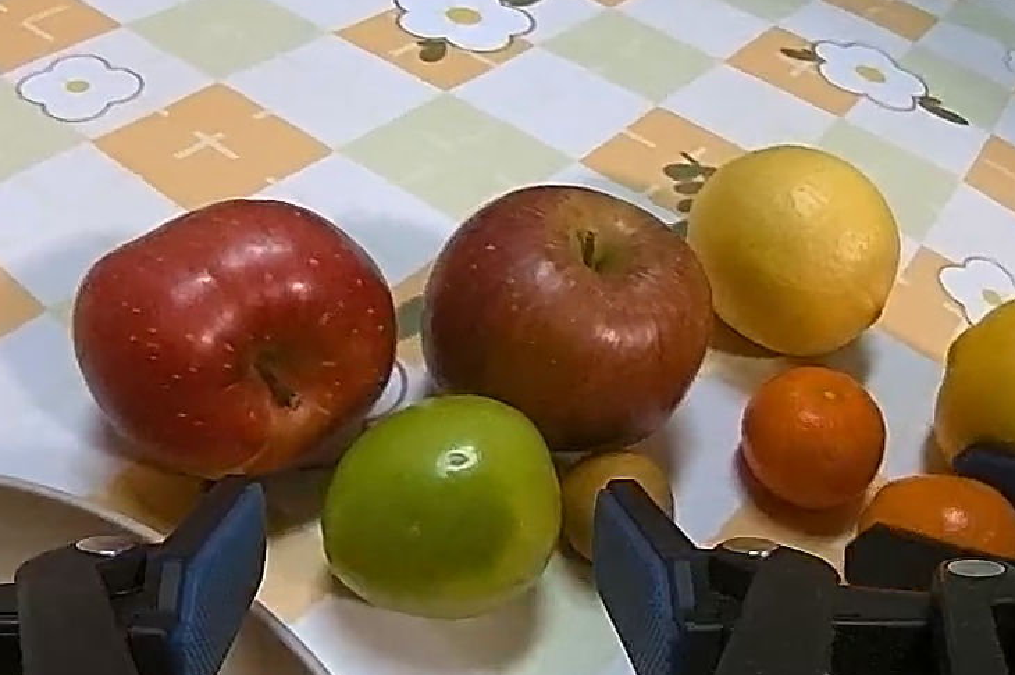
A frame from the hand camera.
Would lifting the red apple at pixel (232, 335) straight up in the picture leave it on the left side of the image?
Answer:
yes
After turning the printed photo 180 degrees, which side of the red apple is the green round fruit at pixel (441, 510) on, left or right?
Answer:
left
